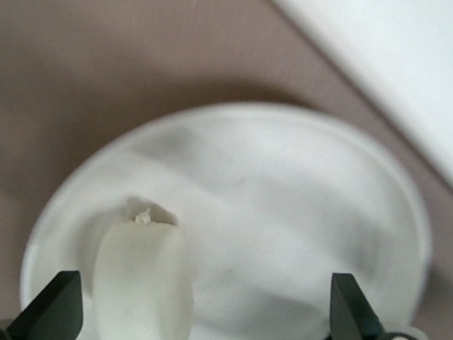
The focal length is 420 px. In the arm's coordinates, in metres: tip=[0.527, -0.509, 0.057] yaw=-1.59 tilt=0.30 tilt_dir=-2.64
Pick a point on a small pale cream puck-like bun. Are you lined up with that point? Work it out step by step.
Small pale cream puck-like bun: at (142, 293)
Spot straight below the gripper: (196, 231)
Gap right in the image: about -0.025 m
Gap up in the image: about -0.005 m
Image right, in the arm's axes = (cos(yaw), sin(yaw)) = (cos(-1.59), sin(-1.59)) = (-0.019, -1.000)
Image up, in the arm's axes = (-sin(yaw), cos(yaw)) = (1.000, -0.019)
Move = gap right * image right + gap up * image up = -0.025 * (-0.019, -1.000) + (-0.005) * (1.000, -0.019) = (-0.005, 0.025) m
New position = tip + move = (0.527, -0.509) + (-0.005, 0.025) = (0.522, -0.484) m
Distance to move = sqrt((-0.005)^2 + 0.025^2) = 0.025 m
Lined up (within 0.02 m)? 0.025 >= 0.02, so no
